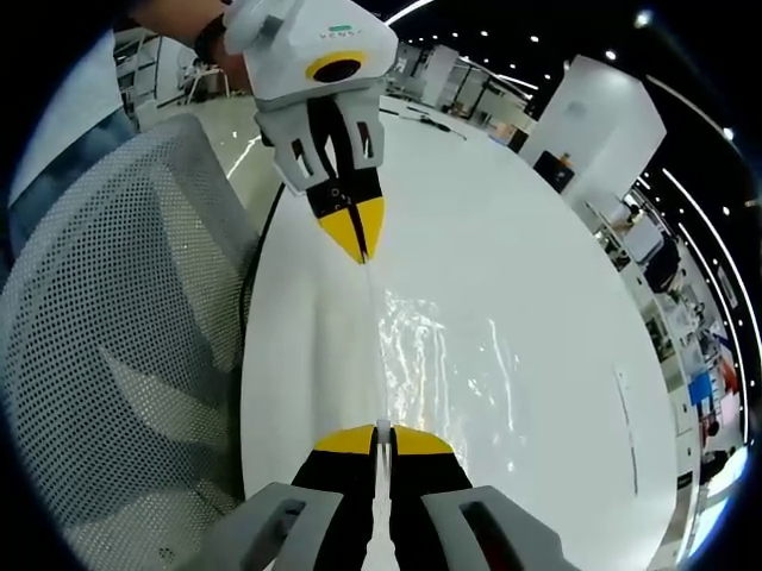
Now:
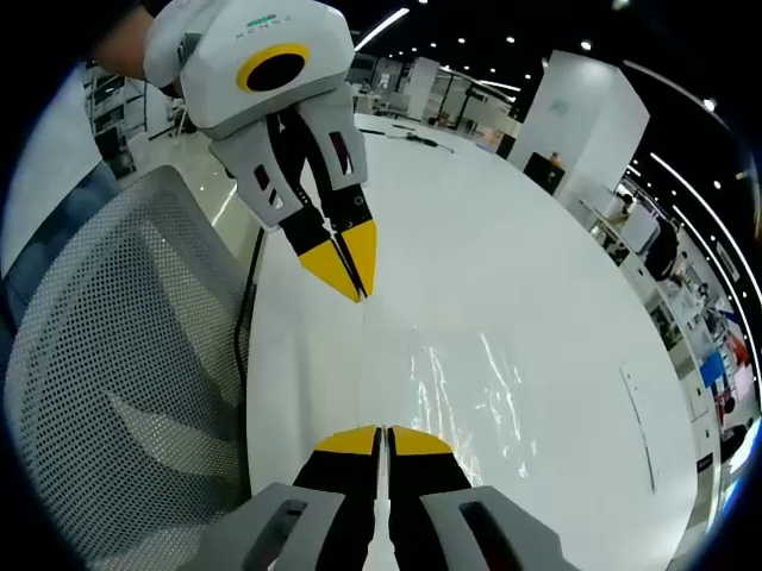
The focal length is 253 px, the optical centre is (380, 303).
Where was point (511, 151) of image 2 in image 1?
[523, 146]
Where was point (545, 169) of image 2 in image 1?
[555, 168]
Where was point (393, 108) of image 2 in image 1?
[407, 93]
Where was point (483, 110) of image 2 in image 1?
[499, 103]
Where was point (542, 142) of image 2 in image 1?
[555, 141]
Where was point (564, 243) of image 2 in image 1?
[568, 242]
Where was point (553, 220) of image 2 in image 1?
[558, 219]
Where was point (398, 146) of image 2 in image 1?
[411, 127]
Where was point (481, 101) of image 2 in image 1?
[497, 95]
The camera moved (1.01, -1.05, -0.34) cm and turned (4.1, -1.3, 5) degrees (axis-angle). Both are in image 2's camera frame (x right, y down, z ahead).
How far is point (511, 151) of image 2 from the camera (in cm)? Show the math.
In image 1: (523, 146)
Lens distortion: too large to triangulate
Depth: about 183.0 cm
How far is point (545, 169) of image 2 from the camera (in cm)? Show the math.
In image 1: (555, 168)
Lens distortion: too large to triangulate
Depth: about 158.0 cm
